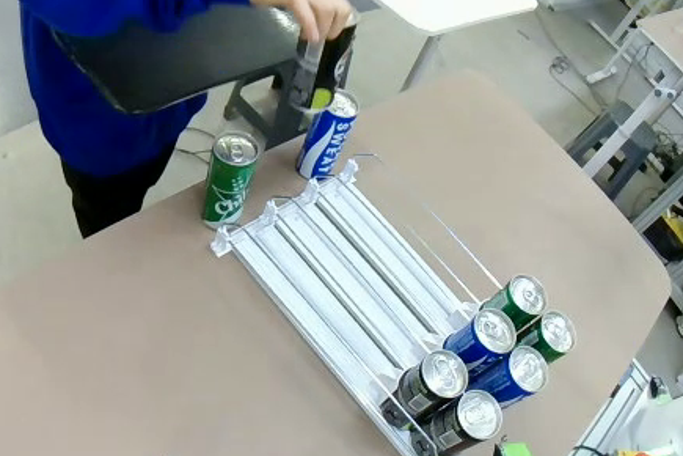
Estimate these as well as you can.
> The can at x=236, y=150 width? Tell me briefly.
The can at x=236, y=150: about 49 millimetres.
